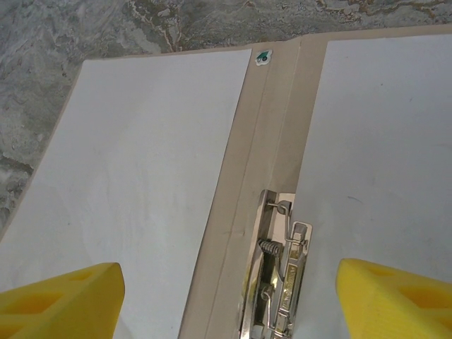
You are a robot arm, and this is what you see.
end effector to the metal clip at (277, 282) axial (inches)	1.8
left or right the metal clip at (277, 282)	right
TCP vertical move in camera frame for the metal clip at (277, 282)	down
